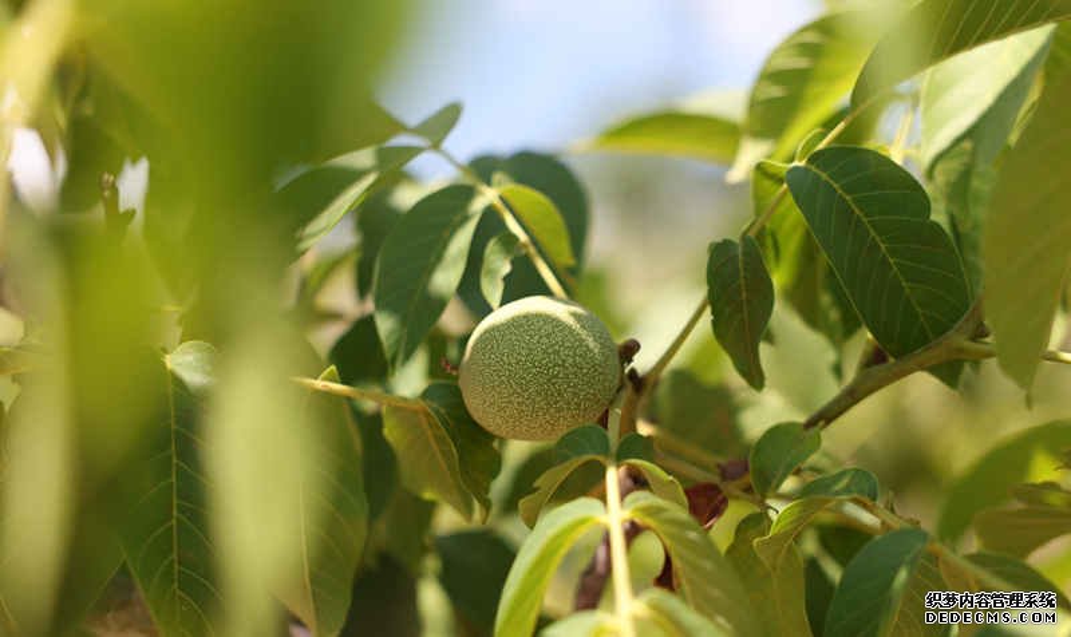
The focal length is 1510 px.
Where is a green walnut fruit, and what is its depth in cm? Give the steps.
Pixel: (538, 370)
Edges: (461, 390), (616, 348)
Size in pixels = √((616 − 461)² + (390 − 348)²) = 161 px
Actual size ≈ 4.4 cm
Distance = focal length × actual size ÷ size in pixels = 1510 × 4.4 ÷ 161 = 41.3 cm
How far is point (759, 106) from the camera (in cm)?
49.8
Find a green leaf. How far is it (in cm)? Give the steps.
Pixel: (882, 245)
Edges: (821, 151), (939, 336)
Size in pixels = √((939 − 821)² + (336 − 151)²) = 219 px
Actual size ≈ 5.7 cm
Distance = focal length × actual size ÷ size in pixels = 1510 × 5.7 ÷ 219 = 39.3 cm
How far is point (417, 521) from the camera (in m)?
0.519
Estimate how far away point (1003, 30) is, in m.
0.363
